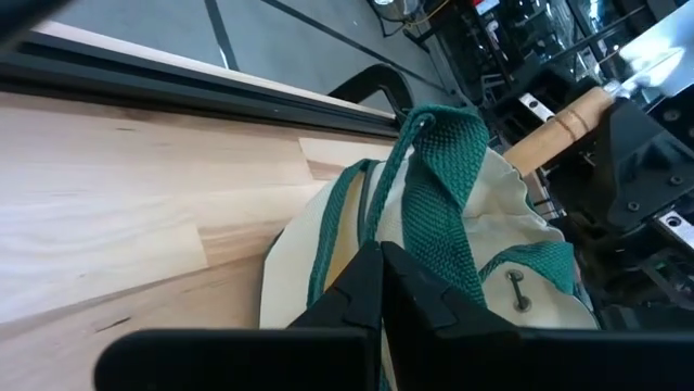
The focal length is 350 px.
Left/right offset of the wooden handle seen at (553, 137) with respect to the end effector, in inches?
That's 4.0 inches right.
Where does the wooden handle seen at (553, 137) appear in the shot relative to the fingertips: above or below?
The wooden handle seen at (553, 137) appears above the fingertips in the shot.
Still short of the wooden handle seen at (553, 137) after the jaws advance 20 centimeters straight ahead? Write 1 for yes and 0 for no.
0
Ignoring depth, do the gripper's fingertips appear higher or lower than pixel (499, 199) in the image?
In the image, the gripper's fingertips appear lower than pixel (499, 199).
